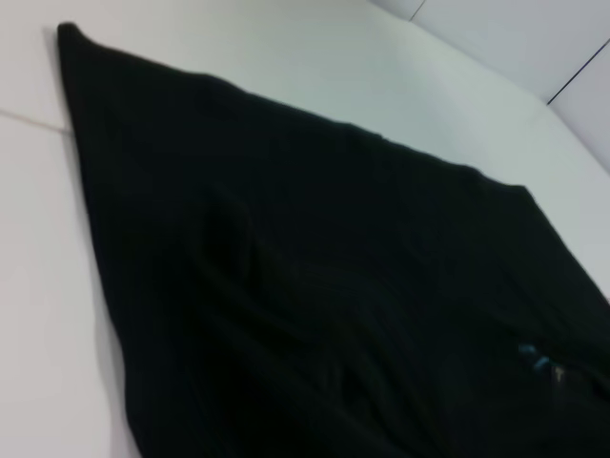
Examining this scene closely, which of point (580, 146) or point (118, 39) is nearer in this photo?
point (118, 39)

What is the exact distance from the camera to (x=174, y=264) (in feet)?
0.895

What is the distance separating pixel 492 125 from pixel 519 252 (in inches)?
12.74

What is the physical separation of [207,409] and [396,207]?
26.2 cm

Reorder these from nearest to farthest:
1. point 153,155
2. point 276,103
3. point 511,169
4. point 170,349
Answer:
1. point 170,349
2. point 153,155
3. point 276,103
4. point 511,169

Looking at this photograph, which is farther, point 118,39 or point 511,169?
point 511,169

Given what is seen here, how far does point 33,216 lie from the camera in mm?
254

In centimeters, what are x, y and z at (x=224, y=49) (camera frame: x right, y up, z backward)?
(-6.1, 15.1, -47.8)

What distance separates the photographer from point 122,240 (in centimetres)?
26.9

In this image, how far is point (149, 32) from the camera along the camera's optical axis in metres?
0.424

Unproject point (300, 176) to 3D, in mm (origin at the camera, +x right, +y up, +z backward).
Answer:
(1, 38, -396)

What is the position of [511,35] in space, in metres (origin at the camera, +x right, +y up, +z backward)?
(0.364, 0.338, -1.005)

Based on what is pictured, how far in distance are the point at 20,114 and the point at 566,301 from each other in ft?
1.463

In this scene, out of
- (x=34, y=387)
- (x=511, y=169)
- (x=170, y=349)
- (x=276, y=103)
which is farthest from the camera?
(x=511, y=169)

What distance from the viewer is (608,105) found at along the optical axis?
1.035 m

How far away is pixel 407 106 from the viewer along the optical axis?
25.44 inches

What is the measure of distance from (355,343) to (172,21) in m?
0.299

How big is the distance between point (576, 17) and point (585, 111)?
0.554ft

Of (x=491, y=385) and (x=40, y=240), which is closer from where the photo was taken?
(x=40, y=240)

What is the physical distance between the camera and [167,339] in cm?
24.3

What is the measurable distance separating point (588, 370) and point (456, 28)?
2.278ft

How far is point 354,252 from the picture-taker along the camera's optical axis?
37.0 cm

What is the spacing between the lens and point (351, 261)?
1.185 feet
